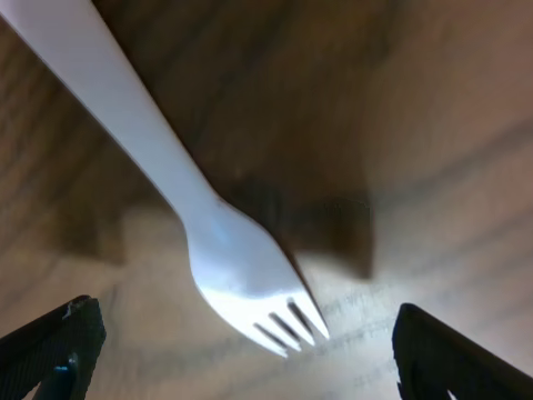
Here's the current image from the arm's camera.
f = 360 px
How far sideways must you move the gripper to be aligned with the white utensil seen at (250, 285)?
right by 0.2 centimetres
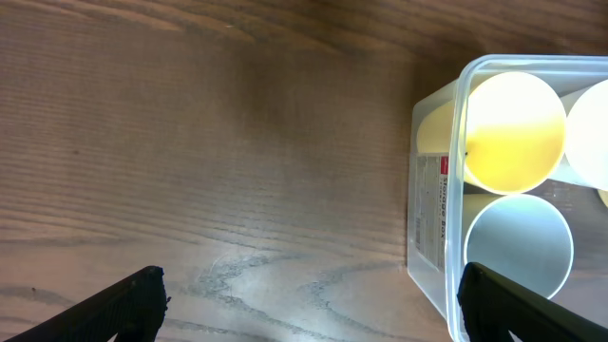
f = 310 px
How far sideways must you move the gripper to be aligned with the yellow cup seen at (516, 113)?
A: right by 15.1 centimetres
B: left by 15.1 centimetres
A
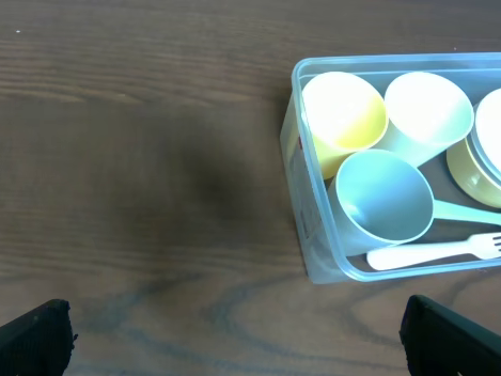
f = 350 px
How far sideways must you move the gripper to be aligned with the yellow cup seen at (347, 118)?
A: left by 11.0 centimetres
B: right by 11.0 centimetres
B
